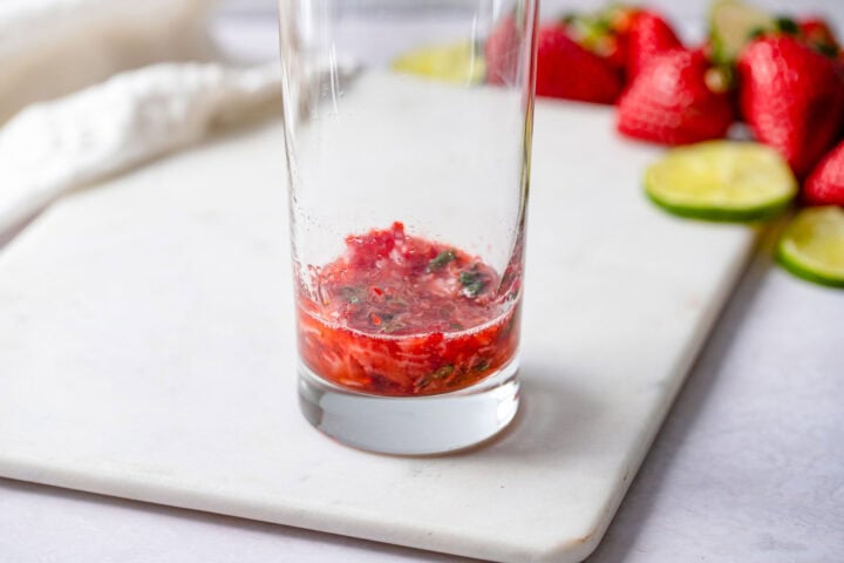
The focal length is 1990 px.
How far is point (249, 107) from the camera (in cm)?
71.6
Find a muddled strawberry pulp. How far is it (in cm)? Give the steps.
Pixel: (408, 317)
Edges: (300, 317), (518, 314)
Size in pixels = sqrt((518 - 300)^2 + (317 - 314)^2) = 218 px
Actual size ≈ 5.6 cm
Distance = focal length * actual size / size in pixels = 1990 * 5.6 / 218 = 51.1 cm
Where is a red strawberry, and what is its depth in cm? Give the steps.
Pixel: (675, 101)
Edges: (619, 109), (726, 94)
Size in pixels = sqrt((726 - 619)^2 + (109 - 94)^2) = 108 px
Actual size ≈ 3.7 cm
Distance = focal length * actual size / size in pixels = 1990 * 3.7 / 108 = 68.2 cm
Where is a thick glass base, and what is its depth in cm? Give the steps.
Pixel: (412, 415)
Edges: (306, 415), (515, 413)
Size in pixels = sqrt((515 - 306)^2 + (415 - 413)^2) = 209 px
Actual size ≈ 5.4 cm
Distance = focal length * actual size / size in pixels = 1990 * 5.4 / 209 = 51.4 cm
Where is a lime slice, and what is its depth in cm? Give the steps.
Pixel: (721, 181)
Edges: (645, 180), (796, 183)
Size in pixels = sqrt((796 - 645)^2 + (183 - 180)^2) = 151 px
Actual size ≈ 5.0 cm
Distance = focal length * actual size / size in pixels = 1990 * 5.0 / 151 = 65.9 cm
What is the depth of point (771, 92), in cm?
66.4
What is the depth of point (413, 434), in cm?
51.4
